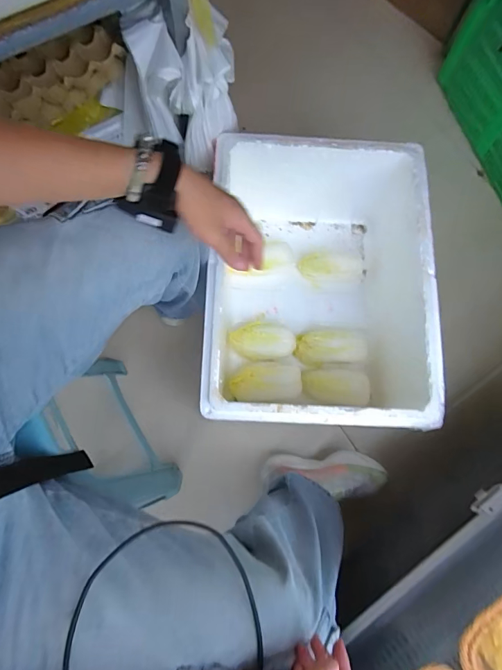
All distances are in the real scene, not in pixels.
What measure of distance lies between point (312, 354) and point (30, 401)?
2.122 ft

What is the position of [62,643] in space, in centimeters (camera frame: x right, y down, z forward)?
(-18.0, 29.4, 37.9)

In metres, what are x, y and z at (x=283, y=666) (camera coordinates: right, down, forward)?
(0.034, 0.341, 0.410)

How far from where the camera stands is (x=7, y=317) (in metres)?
0.431

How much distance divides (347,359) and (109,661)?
0.739 m

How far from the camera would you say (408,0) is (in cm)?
122.9

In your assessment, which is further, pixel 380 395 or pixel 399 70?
pixel 399 70

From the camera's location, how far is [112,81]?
0.745m

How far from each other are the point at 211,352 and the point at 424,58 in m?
1.200

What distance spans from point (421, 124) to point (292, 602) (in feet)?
4.573

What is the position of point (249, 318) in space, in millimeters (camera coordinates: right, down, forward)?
(-5, -43, 1047)

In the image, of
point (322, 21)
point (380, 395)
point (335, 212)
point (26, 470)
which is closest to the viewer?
point (26, 470)

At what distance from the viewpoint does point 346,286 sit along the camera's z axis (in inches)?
41.87

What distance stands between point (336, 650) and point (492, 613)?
0.748 feet

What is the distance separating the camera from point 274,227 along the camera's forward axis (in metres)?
1.097

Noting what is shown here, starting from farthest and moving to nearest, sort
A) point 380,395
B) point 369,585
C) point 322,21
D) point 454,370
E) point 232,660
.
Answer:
point 322,21 → point 454,370 → point 380,395 → point 369,585 → point 232,660

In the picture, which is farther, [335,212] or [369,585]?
[335,212]

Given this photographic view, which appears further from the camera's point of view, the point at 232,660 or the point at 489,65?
the point at 489,65

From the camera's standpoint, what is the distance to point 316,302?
3.481 feet

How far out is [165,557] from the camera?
44.2 centimetres

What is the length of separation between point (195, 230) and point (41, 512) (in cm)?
34.8

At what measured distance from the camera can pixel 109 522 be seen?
45.5cm

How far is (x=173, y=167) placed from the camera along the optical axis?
1.349 feet
